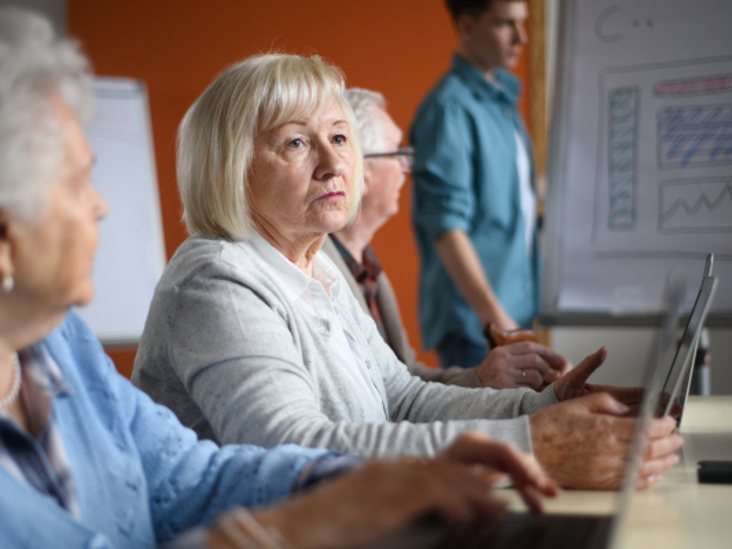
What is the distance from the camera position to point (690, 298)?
2059 millimetres

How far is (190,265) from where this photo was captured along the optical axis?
4.17 feet

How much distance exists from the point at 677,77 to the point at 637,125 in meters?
0.14

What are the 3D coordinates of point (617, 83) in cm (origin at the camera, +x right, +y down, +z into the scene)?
(59, -45, 210)

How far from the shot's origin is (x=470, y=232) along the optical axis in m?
2.96

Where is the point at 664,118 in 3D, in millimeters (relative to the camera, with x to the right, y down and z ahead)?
(693, -362, 2075)

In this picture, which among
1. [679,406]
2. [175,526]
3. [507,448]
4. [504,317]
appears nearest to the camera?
[507,448]

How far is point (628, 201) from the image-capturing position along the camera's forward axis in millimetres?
2102

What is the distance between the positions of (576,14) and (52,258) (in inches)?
65.3

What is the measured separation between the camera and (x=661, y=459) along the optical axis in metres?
1.09

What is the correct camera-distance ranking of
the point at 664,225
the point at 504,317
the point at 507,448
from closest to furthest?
the point at 507,448 < the point at 664,225 < the point at 504,317

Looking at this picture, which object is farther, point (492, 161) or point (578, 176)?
point (492, 161)

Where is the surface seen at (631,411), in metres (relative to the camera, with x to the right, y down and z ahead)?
(0.33, 0.17, 1.12)

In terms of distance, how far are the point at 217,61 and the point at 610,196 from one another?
2.91 meters

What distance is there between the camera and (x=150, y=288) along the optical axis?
405 cm

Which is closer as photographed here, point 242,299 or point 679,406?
point 242,299

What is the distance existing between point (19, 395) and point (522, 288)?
2339 mm

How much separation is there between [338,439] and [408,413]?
0.57 metres

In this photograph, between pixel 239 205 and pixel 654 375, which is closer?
pixel 654 375

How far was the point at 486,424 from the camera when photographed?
1.10 meters

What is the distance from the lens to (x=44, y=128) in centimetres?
77

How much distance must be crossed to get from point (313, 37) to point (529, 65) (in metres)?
1.07

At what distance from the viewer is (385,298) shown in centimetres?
225
